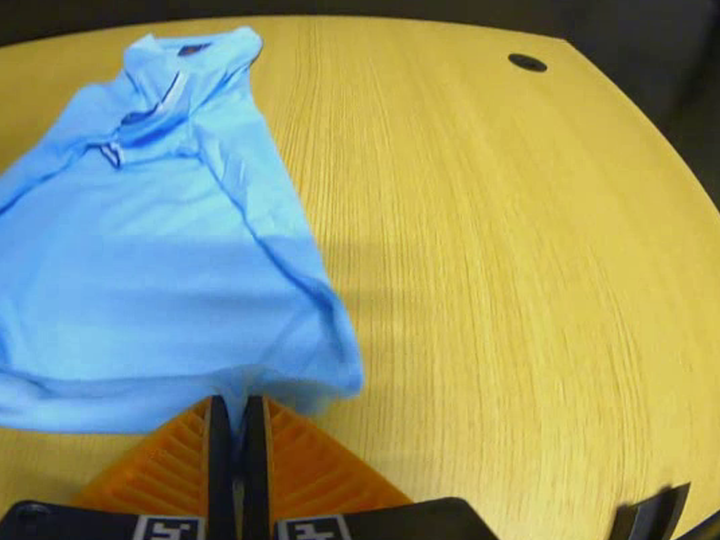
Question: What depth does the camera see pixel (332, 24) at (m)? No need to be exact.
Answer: Roughly 0.50 m

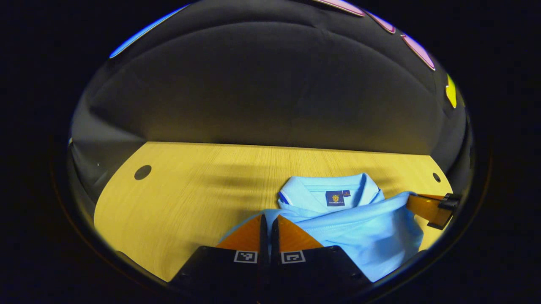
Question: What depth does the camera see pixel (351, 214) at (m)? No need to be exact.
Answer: Roughly 0.14 m

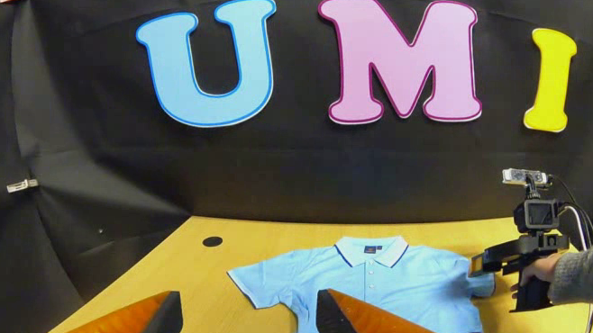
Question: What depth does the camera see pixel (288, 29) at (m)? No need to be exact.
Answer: Roughly 0.55 m

